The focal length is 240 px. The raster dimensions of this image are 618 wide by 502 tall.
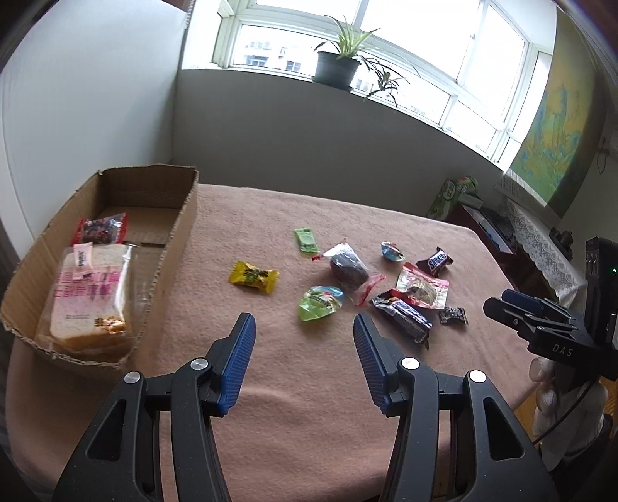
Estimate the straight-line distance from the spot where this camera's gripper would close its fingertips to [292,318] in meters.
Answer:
0.098

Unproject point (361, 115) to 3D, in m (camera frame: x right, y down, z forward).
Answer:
(0.190, -0.474, 0.681)

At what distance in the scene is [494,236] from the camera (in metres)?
0.793

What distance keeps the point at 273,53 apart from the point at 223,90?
844 millimetres

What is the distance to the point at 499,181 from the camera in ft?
2.992

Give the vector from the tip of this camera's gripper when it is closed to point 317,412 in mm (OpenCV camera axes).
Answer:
(10, 90, 30)

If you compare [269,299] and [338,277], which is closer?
[269,299]

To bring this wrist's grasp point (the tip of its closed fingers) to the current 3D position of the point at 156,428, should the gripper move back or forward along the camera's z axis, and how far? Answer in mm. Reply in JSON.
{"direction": "back", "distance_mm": 77}

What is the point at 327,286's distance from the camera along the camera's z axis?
24.9cm

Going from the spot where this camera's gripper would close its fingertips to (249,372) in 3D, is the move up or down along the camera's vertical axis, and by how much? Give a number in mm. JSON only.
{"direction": "down", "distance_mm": 60}

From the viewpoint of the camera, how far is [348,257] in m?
0.263

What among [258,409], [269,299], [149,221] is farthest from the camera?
[149,221]

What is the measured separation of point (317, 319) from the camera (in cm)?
23.0

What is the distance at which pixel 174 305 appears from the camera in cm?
19.8

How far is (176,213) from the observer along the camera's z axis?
0.286 meters

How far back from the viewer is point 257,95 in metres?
0.596

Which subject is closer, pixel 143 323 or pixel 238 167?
pixel 143 323

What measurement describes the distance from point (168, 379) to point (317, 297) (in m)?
0.174

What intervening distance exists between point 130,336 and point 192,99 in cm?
72.8

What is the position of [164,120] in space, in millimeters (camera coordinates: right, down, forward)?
(-413, -401, 526)

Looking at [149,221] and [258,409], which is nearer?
[258,409]

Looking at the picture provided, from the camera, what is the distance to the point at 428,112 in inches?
53.51

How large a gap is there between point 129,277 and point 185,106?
0.662 m

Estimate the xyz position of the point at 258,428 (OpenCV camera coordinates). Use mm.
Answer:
(-34, 128, 141)

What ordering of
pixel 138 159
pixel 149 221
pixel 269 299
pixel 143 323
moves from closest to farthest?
pixel 143 323, pixel 269 299, pixel 149 221, pixel 138 159

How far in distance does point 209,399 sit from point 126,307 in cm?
14.6

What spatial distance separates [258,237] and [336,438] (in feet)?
0.785
